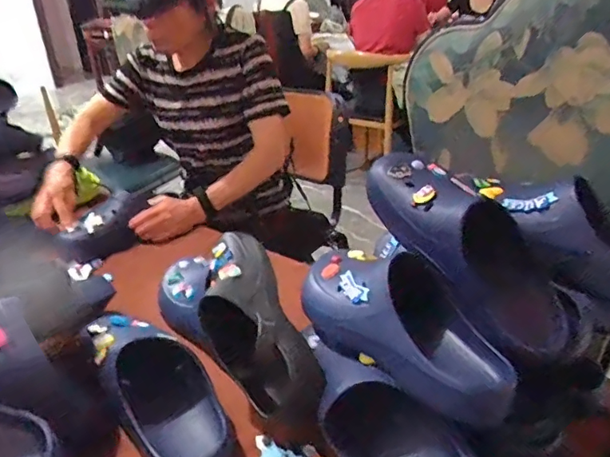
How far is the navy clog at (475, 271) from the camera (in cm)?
58.3
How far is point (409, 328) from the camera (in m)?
0.519
